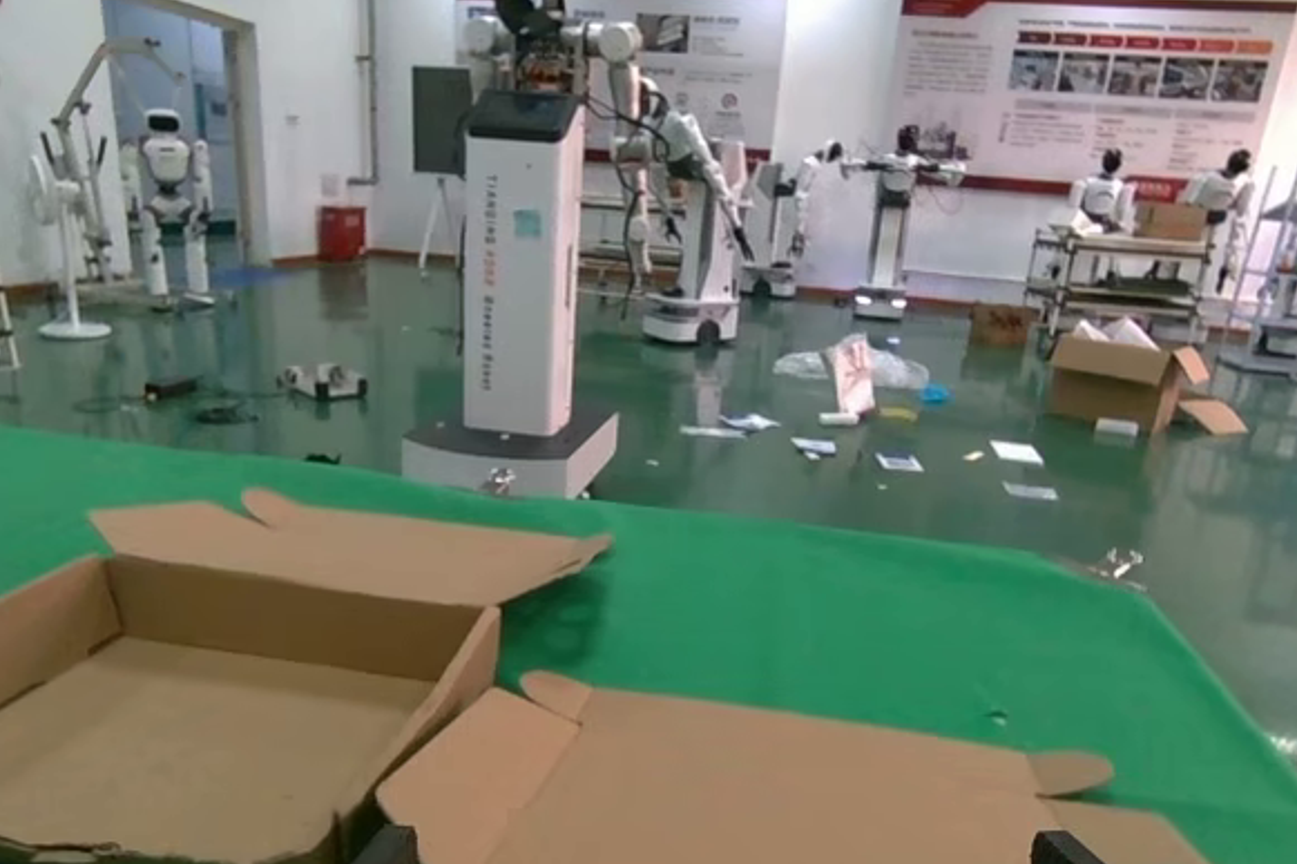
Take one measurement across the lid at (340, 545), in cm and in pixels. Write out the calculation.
True size ≈ 30.7 cm
Edges: (97, 513), (564, 575)
Size in pixels = sqrt((564 - 97)^2 + (575 - 513)^2) = 471 px
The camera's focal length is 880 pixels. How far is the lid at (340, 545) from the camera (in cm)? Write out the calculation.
Depth = focal length * true size / size in pixels = 880 * 30.7 / 471 = 57.4 cm
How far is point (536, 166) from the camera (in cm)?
247.2
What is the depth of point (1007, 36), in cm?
590.3
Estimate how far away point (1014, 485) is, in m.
3.500
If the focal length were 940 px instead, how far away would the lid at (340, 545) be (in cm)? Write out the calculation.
Depth = focal length * true size / size in pixels = 940 * 30.7 / 471 = 61.3 cm
